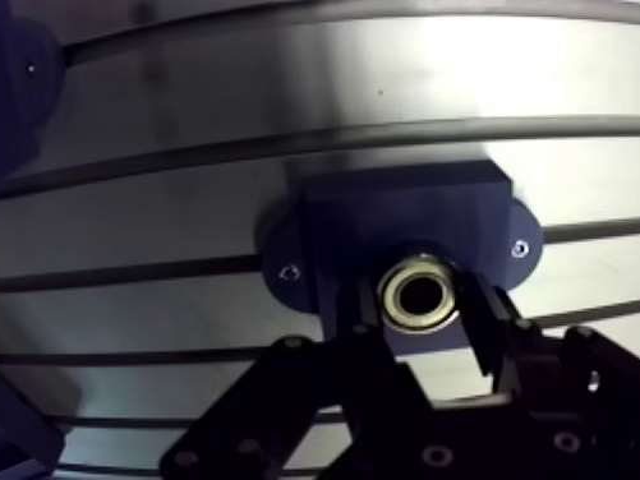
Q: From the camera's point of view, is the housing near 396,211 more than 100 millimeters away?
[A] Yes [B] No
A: [A]
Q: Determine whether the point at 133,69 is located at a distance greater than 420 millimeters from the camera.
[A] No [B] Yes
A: [A]
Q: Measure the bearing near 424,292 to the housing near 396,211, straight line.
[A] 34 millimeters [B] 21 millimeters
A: [A]
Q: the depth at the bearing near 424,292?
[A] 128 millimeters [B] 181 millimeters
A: [B]
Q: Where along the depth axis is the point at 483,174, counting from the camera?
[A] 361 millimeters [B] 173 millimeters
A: [B]
